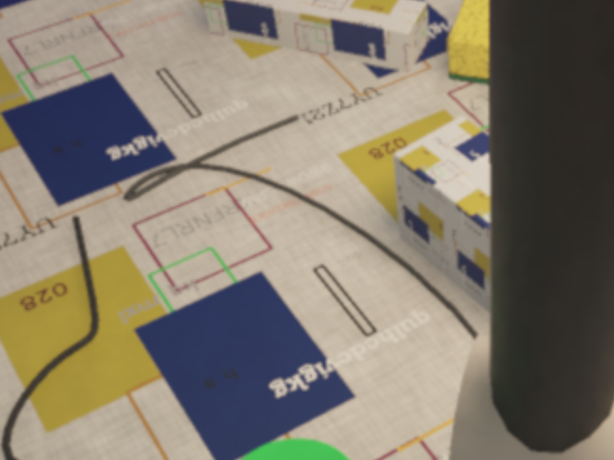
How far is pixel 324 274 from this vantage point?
74.3 cm

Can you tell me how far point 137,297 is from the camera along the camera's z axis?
74.8 cm

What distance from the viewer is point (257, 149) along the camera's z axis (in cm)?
84.4

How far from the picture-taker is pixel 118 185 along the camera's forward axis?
831 millimetres

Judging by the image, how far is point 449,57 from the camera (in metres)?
0.86

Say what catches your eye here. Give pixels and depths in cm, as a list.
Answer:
- box (318, 18): 89.4 cm

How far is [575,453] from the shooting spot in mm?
446
